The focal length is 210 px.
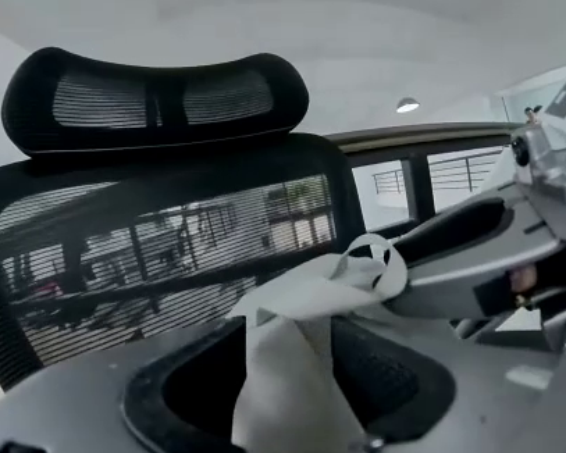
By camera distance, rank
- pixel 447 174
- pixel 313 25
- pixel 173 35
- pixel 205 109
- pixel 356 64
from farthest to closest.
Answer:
pixel 447 174, pixel 356 64, pixel 313 25, pixel 173 35, pixel 205 109

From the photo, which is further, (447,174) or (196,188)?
(447,174)

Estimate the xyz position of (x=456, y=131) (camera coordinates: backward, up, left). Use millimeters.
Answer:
(-421, 242, -453)

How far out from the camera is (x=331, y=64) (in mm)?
3688

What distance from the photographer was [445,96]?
3.837m

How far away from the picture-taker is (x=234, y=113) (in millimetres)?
249

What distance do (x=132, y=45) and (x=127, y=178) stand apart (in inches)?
110.08

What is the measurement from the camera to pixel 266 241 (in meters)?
0.272

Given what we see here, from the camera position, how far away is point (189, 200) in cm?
22.5

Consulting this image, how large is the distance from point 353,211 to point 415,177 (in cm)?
26.0

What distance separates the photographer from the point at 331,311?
9.4 centimetres

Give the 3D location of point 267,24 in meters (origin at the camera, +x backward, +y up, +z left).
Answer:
(-2.479, 3.179, 0.242)

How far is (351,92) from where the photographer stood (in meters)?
4.729

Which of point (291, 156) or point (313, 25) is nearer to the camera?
point (291, 156)

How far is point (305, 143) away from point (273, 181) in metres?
0.088

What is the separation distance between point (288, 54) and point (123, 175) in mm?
4466

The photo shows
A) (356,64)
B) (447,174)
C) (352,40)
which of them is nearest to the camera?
(352,40)

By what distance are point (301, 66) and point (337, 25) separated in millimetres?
1143

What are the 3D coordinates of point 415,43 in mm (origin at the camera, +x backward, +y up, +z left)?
(-3008, 3747, -2750)

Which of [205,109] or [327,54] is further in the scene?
[327,54]

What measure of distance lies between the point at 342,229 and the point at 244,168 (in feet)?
0.591

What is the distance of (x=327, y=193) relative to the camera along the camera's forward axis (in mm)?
323

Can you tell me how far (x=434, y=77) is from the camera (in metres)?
3.749
